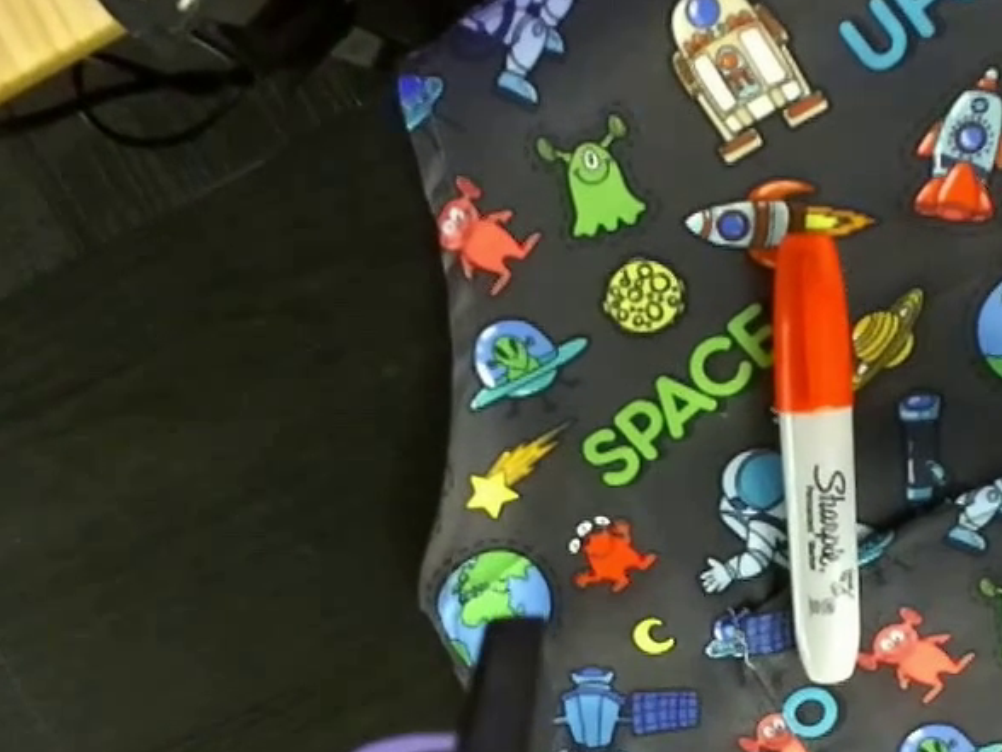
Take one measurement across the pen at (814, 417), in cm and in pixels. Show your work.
True size ~ 13.8 cm
Opposite edges: (809, 232), (823, 682)
Size in the image = sqrt((823 - 809)**2 + (682 - 232)**2) = 450 px
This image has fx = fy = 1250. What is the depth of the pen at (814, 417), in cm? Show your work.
Depth = focal length * true size / size in the image = 1250 * 13.8 / 450 = 38.3 cm
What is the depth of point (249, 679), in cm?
42.5
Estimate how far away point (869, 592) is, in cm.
39.5
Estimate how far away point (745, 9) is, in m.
0.347
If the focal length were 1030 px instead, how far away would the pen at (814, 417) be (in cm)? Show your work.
Depth = focal length * true size / size in the image = 1030 * 13.8 / 450 = 31.6 cm
